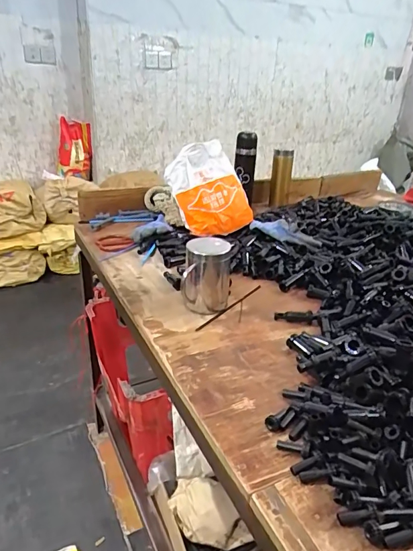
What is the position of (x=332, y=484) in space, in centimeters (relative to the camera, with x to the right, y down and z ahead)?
(12.9, 21.4, 42.7)

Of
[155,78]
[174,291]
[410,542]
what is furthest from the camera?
[155,78]

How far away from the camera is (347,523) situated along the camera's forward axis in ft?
1.328

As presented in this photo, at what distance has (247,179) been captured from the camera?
4.099 feet

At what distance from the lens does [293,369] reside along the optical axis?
0.618 metres

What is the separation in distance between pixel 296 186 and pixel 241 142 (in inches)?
12.08

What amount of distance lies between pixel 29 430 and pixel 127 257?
31.83 inches

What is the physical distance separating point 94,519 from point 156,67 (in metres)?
2.426

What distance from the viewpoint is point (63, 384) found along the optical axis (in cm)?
158.4

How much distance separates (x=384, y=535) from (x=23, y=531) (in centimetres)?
105.5

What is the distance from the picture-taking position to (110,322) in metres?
1.148

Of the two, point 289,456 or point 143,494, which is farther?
point 143,494

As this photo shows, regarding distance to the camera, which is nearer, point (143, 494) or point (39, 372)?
point (143, 494)

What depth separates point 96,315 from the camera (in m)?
1.096

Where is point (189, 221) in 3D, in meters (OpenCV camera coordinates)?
(-0.041, -0.129, 0.995)

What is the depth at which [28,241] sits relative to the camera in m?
2.182

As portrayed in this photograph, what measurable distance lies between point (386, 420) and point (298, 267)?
43.4 cm

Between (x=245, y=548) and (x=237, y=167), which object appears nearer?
(x=245, y=548)

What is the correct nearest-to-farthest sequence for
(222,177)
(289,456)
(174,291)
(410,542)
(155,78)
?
(410,542) < (289,456) < (174,291) < (222,177) < (155,78)

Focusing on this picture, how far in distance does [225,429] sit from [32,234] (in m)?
1.953

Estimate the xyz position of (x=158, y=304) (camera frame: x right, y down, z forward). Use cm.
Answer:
(-8.9, 5.4, 77.1)

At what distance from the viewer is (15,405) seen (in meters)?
1.458

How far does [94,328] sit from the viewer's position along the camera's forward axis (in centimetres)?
111.5
